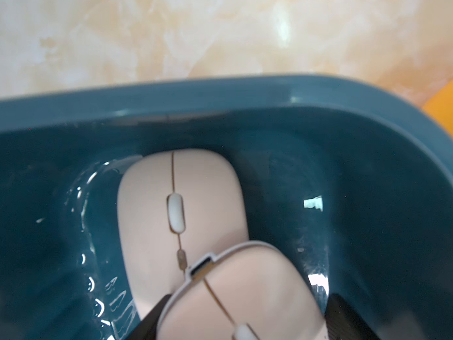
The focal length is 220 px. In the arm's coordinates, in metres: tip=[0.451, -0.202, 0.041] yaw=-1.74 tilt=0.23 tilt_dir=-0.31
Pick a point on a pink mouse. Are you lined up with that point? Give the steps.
Pink mouse: pixel (248, 334)
Where the gripper would land: (253, 307)
Gap right in the image ≈ -0.002 m
Gap up in the image ≈ 0.005 m (measured parallel to the ground, though from here the point appears below the landing spot)
Image right, in the arm's axes = (cos(yaw), sin(yaw)) = (cos(-1.74), sin(-1.74)) = (-0.168, -0.986)
Image up, in the arm's axes = (-sin(yaw), cos(yaw)) = (0.986, -0.168)
Move = gap right × image right + gap up × image up = -0.002 × (-0.168, -0.986) + 0.005 × (0.986, -0.168) = (0.005, 0.001) m
New position = tip + move = (0.451, -0.202) + (0.005, 0.001) = (0.456, -0.201) m
Length of the move = √(0.005² + 0.001²) = 0.005 m
Lined up (within 0.02 m)? 0.005 < 0.02, so yes
